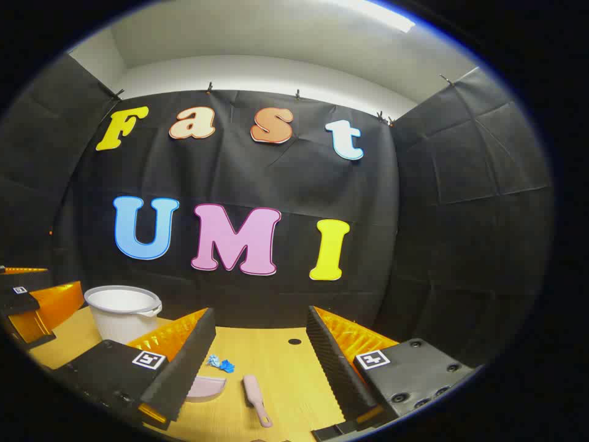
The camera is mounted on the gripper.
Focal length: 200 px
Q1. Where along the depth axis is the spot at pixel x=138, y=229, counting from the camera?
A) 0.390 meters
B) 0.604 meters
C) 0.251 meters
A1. B

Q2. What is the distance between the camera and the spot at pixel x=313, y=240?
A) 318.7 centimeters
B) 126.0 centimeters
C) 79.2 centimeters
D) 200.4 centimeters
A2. C

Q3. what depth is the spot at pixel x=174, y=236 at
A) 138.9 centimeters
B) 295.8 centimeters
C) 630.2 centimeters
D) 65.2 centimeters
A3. D

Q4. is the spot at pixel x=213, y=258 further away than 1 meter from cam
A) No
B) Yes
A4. A

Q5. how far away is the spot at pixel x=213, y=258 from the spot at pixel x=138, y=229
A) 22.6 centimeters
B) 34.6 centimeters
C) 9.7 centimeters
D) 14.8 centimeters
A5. B

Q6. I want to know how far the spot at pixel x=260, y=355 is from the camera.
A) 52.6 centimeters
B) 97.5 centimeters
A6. A

